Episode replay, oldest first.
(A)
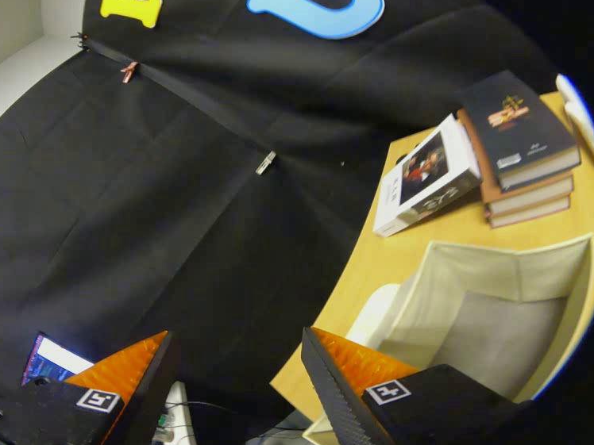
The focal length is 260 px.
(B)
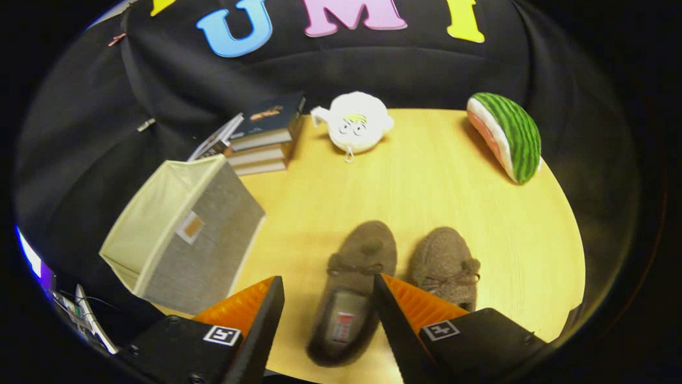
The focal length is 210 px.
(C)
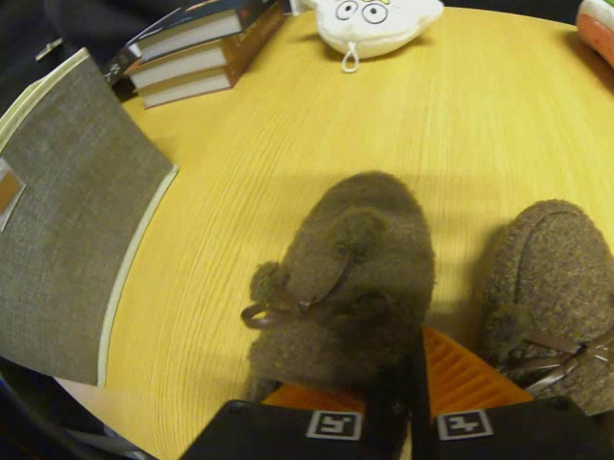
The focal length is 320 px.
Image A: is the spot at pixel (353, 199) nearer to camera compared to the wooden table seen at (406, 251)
No.
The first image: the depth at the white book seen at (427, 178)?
44.3 cm.
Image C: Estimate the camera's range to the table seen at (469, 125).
24.3 cm.
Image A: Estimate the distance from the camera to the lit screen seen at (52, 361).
40.1 cm.
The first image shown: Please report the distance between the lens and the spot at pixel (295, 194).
104.9 cm.
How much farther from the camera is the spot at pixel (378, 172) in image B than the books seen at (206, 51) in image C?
13.5 cm.
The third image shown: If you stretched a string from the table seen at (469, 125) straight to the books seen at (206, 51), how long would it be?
31.9 cm.
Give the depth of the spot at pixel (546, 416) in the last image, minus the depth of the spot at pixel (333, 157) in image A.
-90.4 cm.
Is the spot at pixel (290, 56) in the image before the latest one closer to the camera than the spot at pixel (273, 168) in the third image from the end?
Yes.
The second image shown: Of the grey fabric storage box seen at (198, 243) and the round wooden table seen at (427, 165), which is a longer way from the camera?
The round wooden table.
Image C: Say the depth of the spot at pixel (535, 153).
21.0 cm.
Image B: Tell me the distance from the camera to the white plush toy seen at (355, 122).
45.8 cm.
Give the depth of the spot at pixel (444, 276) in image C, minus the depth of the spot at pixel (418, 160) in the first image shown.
-32.7 cm.
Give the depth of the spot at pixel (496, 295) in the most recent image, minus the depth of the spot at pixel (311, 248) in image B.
-21.3 cm.
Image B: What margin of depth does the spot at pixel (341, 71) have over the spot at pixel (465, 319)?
58.9 cm.
